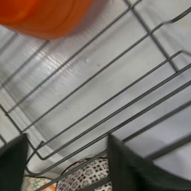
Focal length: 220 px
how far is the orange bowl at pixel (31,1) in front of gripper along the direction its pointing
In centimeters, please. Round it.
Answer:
Approx. 7cm.
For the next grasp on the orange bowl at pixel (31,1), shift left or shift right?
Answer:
Left.
